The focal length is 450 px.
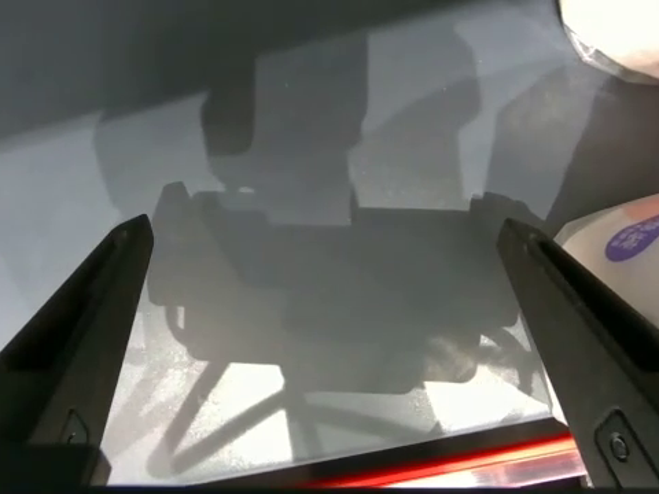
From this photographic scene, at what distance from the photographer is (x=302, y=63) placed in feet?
0.455

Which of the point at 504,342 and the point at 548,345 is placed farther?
the point at 504,342

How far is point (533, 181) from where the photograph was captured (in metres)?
0.145

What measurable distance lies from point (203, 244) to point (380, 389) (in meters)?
0.075

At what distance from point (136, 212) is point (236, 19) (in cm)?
6.7

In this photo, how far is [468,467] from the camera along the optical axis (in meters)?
0.149

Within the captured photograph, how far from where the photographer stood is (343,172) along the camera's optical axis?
0.463ft

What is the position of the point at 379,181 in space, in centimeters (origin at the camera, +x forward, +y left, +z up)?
(14.2, -1.5, 2.0)

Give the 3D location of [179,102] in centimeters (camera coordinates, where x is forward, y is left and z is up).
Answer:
(13.8, 4.7, 4.5)

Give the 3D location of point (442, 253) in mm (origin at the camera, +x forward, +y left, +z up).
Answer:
(145, -35, -2)

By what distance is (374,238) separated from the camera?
0.469 feet

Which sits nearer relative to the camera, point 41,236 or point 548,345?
point 548,345

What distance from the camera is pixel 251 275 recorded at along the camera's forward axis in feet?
0.465

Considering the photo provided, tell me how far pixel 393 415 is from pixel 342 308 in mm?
42

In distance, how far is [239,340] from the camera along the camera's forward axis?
0.145 metres

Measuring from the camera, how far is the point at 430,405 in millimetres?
154

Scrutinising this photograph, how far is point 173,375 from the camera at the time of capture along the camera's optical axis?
0.146m

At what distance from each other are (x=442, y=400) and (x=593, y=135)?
0.315 ft

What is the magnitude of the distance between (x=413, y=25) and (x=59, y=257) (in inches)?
5.23

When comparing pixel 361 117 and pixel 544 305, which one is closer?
pixel 544 305

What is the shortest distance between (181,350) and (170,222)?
42 mm
